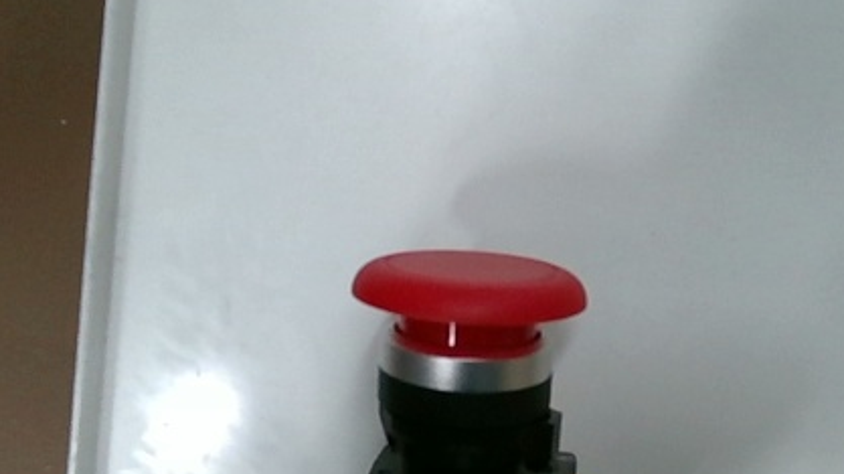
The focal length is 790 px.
true length of the red cap	3.7 cm
the red cap depth estimate	12.1 cm
